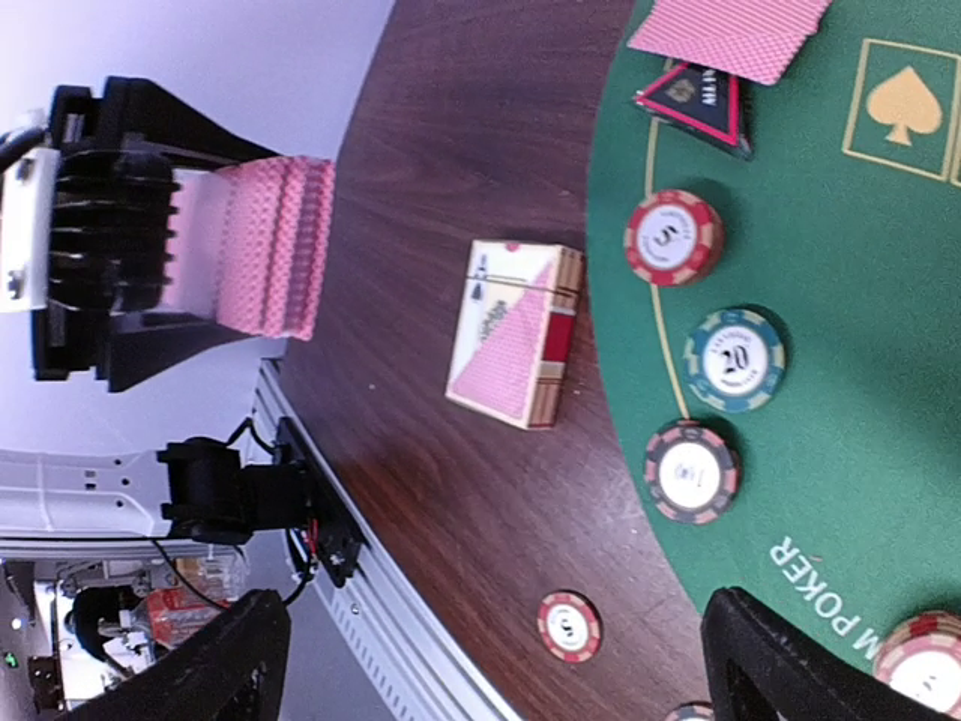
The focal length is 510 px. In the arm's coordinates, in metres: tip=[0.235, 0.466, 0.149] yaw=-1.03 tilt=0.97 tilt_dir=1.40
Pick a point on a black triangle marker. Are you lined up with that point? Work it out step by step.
Black triangle marker: pixel (698, 98)
Going straight down, the gripper lands at: (739, 524)
Offset right in the picture ≈ 0.009 m (measured in the arm's xy plane; from this camera angle, the point appears left of the landing spot)
Offset up in the picture ≈ 0.179 m
Picture right, in the arm's axes = (cos(yaw), sin(yaw)) = (cos(-1.03), sin(-1.03)) = (0.515, -0.857)
Picture up, in the arm's axes = (-sin(yaw), cos(yaw)) = (0.857, 0.515)
Move = offset right × picture right + offset up × picture up = 0.009 × (0.515, -0.857) + 0.179 × (0.857, 0.515) = (0.158, 0.084) m
New position = tip + move = (0.235, 0.466) + (0.158, 0.084) = (0.393, 0.550) m
Length of the move = √(0.158² + 0.084²) = 0.179 m
Lined up (within 0.02 m)? 0.179 ≥ 0.02, so no
